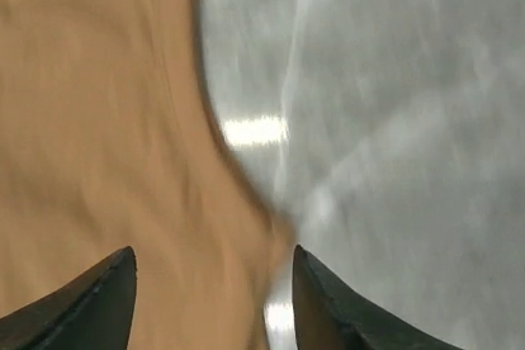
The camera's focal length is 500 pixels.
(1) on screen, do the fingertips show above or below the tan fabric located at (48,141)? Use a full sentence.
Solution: The fingertips appear below the tan fabric located at (48,141) in the image.
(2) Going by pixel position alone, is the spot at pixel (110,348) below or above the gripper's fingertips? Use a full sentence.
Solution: The spot at pixel (110,348) appears below the gripper's fingertips in the picture.
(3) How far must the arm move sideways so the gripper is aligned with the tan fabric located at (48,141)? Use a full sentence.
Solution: The horizontal offset in the image from the tool tip to the tan fabric located at (48,141) is 4.6 in left.
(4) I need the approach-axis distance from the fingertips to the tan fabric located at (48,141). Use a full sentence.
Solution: To be level with the tan fabric located at (48,141), the gripper must still advance 6.3 in.
